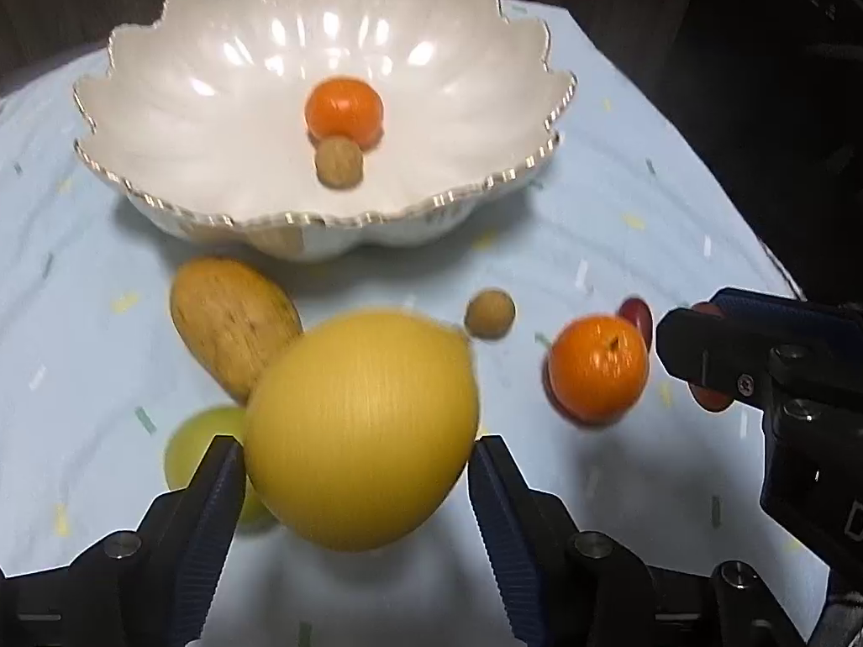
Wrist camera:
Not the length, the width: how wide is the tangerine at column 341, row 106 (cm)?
I'd say 4 cm.
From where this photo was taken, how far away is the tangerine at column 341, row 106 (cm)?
Roughly 27 cm from the viewpoint.
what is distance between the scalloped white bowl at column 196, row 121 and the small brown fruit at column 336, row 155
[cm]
About 11 cm, straight-line.
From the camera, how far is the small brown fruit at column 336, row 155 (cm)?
Its depth is about 26 cm.
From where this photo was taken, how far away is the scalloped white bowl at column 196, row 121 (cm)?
It's 31 cm away.
